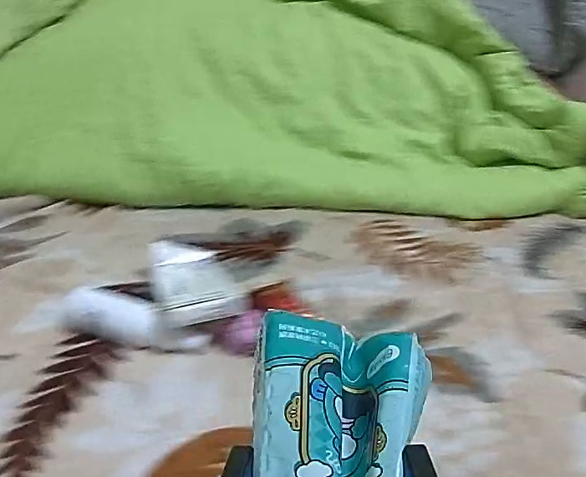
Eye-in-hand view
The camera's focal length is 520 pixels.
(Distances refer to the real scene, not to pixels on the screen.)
Distance (the spot at pixel (501, 289), the spot at pixel (231, 366))	25.2 centimeters
depth margin the spot at pixel (501, 289) over the spot at pixel (223, 422)	15.2 centimeters
the spot at pixel (7, 281) distance from viewpoint	36.2 centimeters
lens-to-spot at pixel (44, 418) distance	25.9 centimeters
the spot at pixel (405, 174) minus the spot at pixel (242, 428) depth	35.3 centimeters
the spot at pixel (231, 366) range from camera	32.9 centimeters
real distance the spot at pixel (242, 428) to the spot at pixel (223, 422)	1.2 centimeters
